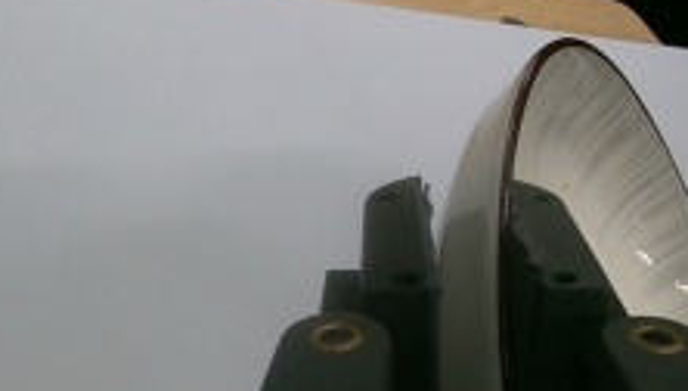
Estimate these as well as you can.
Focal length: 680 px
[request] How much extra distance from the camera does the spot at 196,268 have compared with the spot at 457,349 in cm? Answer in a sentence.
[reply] The spot at 196,268 sits deeper in the scene than the spot at 457,349, by 17.0 centimetres.
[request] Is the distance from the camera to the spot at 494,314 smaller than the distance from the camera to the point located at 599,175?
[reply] yes
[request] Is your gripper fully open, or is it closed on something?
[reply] Closed on something
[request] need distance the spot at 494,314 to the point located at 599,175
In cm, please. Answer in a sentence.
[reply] Between the spot at 494,314 and the point located at 599,175, the distance is 12.6 centimetres.
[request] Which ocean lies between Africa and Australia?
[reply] The Indian Ocean
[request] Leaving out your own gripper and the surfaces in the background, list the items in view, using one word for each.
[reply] Bowl
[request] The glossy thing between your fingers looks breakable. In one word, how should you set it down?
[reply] Gently
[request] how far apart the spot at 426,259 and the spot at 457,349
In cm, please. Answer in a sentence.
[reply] distance from the spot at 426,259 to the spot at 457,349 is roughly 1.3 centimetres
